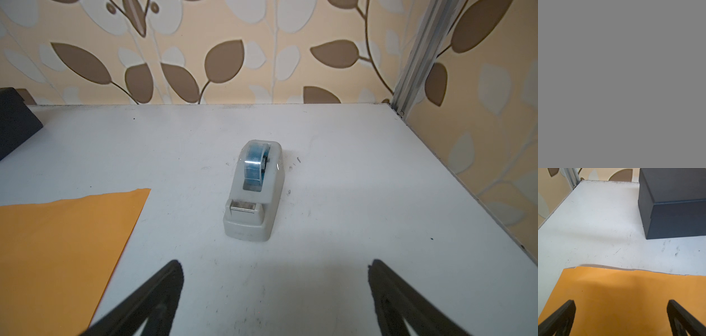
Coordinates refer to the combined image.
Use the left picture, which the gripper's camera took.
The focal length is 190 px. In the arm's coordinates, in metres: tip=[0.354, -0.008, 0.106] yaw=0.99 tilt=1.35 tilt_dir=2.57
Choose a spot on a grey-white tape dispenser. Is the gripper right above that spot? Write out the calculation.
Grey-white tape dispenser: at (253, 192)
Spot straight below the gripper: (276, 325)
Error right in the image ≈ -0.024 m
Error up in the image ≈ 0.106 m
Image right, in the arm's axes = (cos(yaw), sin(yaw)) = (cos(0.99), sin(0.99)) = (0.549, 0.836)
Image up, in the arm's axes = (-sin(yaw), cos(yaw)) = (-0.836, 0.549)
Move = error right * image right + error up * image up = -0.024 * (0.549, 0.836) + 0.106 * (-0.836, 0.549) = (-0.102, 0.038) m
Target = tip + move = (0.354, -0.008) + (-0.102, 0.038) = (0.252, 0.030) m
Distance to move = sqrt((-0.102)^2 + 0.038^2) = 0.109 m
Lined up (within 0.02 m)? 0.109 >= 0.02, so no
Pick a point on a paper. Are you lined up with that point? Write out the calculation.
Paper: at (58, 247)
Spot straight below the gripper: (276, 325)
Error right in the image ≈ -0.236 m
Error up in the image ≈ 0.065 m
Image right, in the arm's axes = (cos(yaw), sin(yaw)) = (cos(0.99), sin(0.99)) = (0.549, 0.836)
Image up, in the arm's axes = (-sin(yaw), cos(yaw)) = (-0.836, 0.549)
Move = error right * image right + error up * image up = -0.236 * (0.549, 0.836) + 0.065 * (-0.836, 0.549) = (-0.184, -0.162) m
Target = tip + move = (0.354, -0.008) + (-0.184, -0.162) = (0.170, -0.170) m
Distance to move = sqrt((-0.184)^2 + (-0.162)^2) = 0.245 m
Lined up (within 0.02 m)? 0.245 >= 0.02, so no
